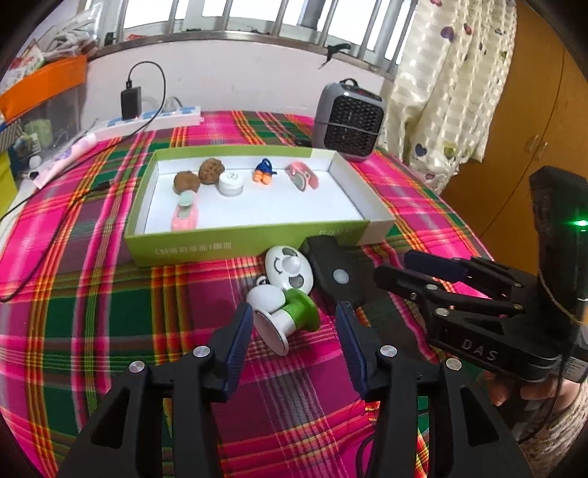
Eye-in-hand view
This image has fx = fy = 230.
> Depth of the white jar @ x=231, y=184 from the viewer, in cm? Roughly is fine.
22 cm or so.
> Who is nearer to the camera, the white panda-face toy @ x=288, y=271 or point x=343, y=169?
The white panda-face toy @ x=288, y=271 sits closer.
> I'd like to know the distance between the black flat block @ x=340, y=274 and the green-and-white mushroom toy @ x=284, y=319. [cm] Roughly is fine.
Roughly 6 cm in a straight line.
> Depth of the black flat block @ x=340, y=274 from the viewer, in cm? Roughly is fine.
Close to 17 cm.
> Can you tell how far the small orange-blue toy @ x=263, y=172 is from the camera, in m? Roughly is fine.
Roughly 0.25 m.
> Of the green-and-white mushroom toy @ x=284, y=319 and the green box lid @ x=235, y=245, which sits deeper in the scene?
The green box lid is further.
